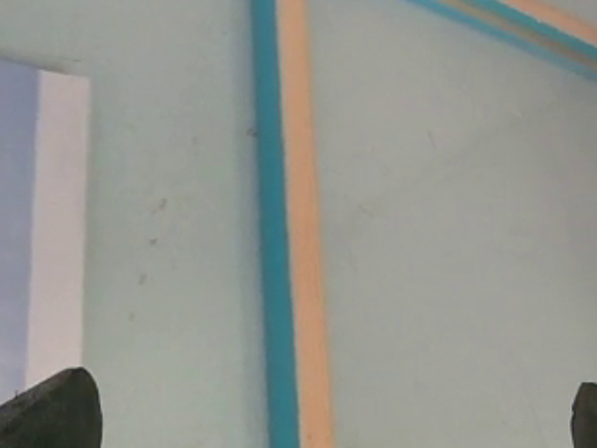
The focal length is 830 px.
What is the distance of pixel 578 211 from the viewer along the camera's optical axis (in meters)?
0.46

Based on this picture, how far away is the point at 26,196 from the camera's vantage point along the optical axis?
28.4cm

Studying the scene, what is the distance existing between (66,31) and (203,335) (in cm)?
12.4

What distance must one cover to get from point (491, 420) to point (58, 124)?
0.733 feet

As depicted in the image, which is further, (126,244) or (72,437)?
(126,244)

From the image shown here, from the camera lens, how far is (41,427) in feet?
0.40

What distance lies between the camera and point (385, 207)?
0.38 metres

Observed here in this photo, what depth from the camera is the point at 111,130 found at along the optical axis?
315 millimetres

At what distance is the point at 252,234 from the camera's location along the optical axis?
1.094 feet

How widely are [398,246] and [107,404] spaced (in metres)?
0.16

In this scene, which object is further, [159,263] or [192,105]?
[192,105]

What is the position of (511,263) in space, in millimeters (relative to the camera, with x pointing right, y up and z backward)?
(108, -21, -415)

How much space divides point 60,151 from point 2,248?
1.67 inches

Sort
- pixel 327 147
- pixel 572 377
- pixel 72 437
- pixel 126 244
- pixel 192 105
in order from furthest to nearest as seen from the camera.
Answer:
pixel 572 377 > pixel 327 147 > pixel 192 105 > pixel 126 244 > pixel 72 437

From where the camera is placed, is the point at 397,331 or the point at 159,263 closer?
the point at 159,263

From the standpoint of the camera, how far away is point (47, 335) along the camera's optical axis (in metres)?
0.27

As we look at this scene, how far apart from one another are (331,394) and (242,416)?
0.110 feet

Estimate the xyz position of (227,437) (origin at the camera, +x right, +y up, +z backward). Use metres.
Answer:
(-0.025, -0.077, -0.294)

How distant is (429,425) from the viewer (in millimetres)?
348

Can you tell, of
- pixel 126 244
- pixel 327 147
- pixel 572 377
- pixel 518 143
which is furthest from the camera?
pixel 518 143

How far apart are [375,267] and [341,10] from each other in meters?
0.13

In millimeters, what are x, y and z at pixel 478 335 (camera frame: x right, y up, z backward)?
(85, -53, -384)

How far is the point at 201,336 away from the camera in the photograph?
0.997 feet
